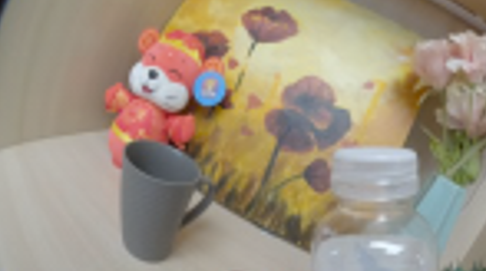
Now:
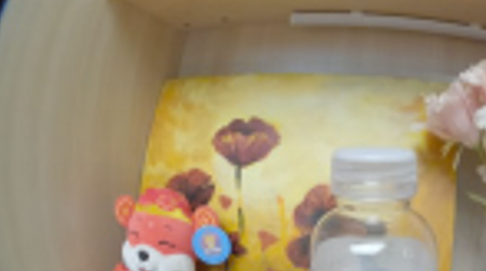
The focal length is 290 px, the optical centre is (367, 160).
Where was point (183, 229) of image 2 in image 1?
[193, 68]
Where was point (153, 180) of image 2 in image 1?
[176, 30]
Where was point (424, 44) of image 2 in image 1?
[435, 14]
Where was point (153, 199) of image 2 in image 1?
[178, 37]
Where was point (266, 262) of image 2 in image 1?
[244, 120]
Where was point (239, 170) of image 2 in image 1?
[255, 43]
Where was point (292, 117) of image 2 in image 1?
[313, 21]
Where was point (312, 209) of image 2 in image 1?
[299, 93]
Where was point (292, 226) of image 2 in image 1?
[278, 99]
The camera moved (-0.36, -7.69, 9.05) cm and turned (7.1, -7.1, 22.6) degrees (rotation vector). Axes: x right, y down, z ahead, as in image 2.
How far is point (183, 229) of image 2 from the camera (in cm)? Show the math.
In image 1: (193, 68)
Lens distortion: too large to triangulate
Depth: about 29.6 cm
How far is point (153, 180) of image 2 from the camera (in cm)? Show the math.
In image 1: (176, 30)
Lens distortion: too large to triangulate
Depth: about 38.0 cm
